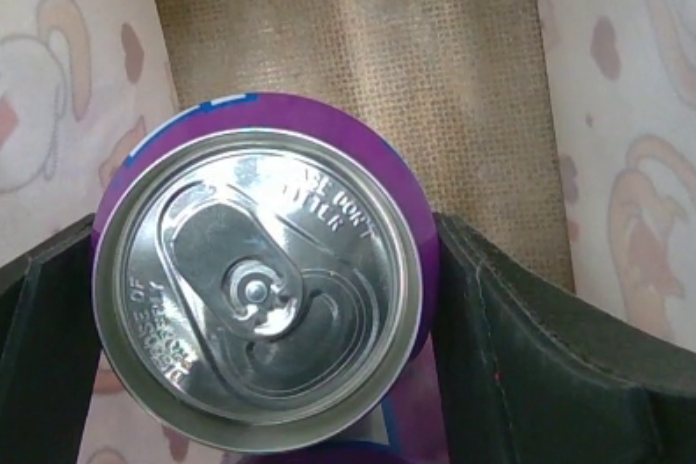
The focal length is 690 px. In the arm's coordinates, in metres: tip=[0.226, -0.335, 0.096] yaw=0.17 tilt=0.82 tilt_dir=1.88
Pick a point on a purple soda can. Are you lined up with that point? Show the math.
Purple soda can: pixel (259, 287)
Where the gripper would land if lowered straight down: (270, 231)
Gap right in the picture ≈ 0.006 m
Gap up in the picture ≈ -0.001 m
Picture right, in the arm's axes = (cos(yaw), sin(yaw)) = (cos(0.17), sin(0.17)) = (0.986, 0.169)
Picture up, in the arm's axes = (-sin(yaw), cos(yaw)) = (-0.169, 0.986)
Move = gap right × picture right + gap up × picture up = 0.006 × (0.986, 0.169) + (-0.001) × (-0.169, 0.986) = (0.006, 0.000) m
Goal = tip + move = (0.226, -0.335) + (0.006, 0.000) = (0.232, -0.335) m
Length of the move = √(0.006² + 0.000²) = 0.006 m
Lined up (within 0.02 m)? 0.006 < 0.02, so yes
